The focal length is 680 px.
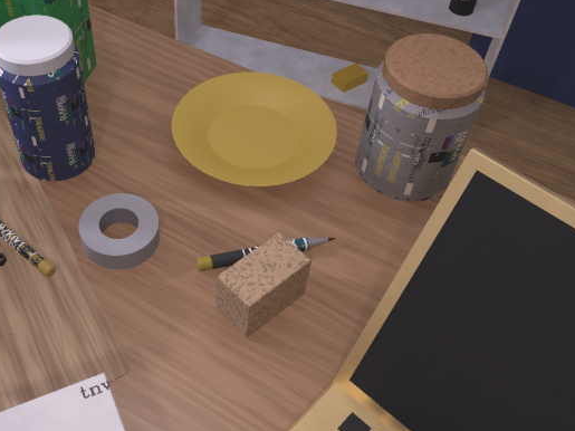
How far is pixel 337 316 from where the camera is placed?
52.9 centimetres

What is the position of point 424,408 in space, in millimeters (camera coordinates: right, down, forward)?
(87, 122, 446)

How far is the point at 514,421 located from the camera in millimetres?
415

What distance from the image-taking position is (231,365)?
0.493 metres

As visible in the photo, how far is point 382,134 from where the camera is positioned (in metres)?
0.563

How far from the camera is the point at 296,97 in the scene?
0.665m

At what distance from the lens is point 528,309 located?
397mm

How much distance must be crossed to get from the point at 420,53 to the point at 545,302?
0.779ft

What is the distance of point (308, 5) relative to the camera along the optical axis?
225.6 cm

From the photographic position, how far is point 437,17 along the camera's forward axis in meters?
1.700

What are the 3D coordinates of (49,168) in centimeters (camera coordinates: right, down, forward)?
(-20.2, -4.0, 56.4)
